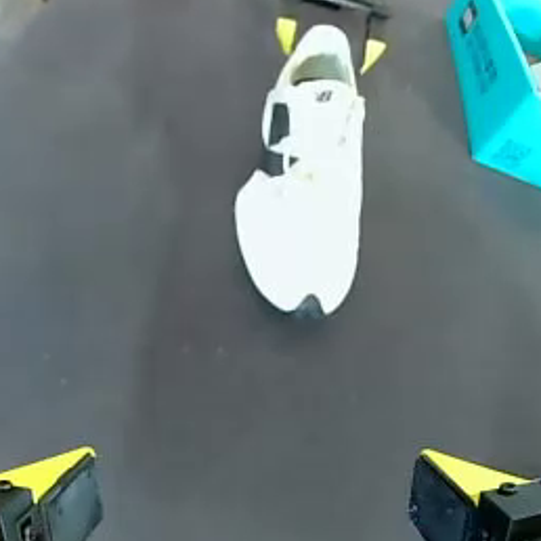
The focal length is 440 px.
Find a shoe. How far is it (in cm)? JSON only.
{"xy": [296, 210], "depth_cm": 35.1}
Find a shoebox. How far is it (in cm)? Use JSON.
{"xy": [506, 24], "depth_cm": 42.6}
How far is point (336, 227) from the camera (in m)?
0.353
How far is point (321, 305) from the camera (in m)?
0.351
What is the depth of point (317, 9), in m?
0.454
